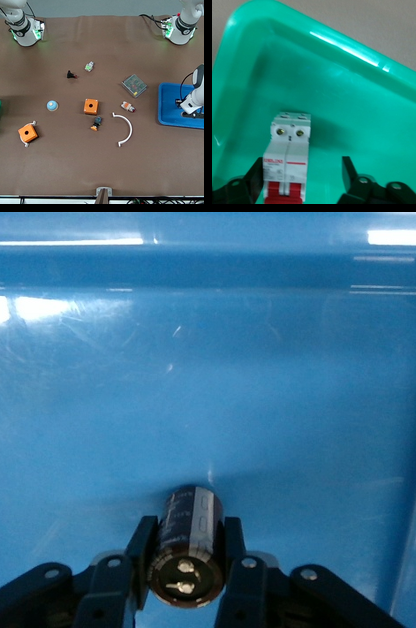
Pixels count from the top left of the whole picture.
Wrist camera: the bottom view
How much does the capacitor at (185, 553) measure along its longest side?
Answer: 5.3 cm
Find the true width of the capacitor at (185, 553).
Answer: 2.6 cm
